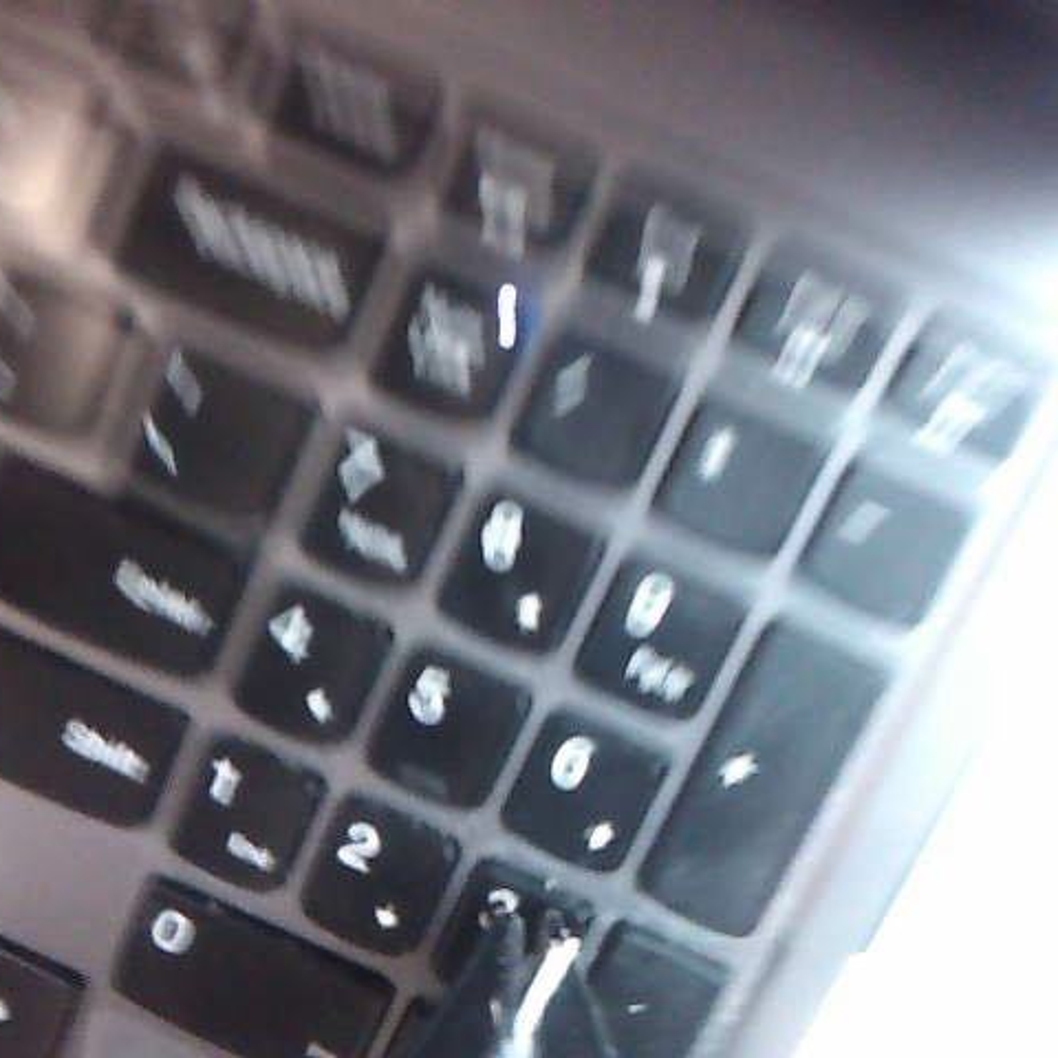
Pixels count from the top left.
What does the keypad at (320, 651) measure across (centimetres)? 1.2
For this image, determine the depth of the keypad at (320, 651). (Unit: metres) 0.101
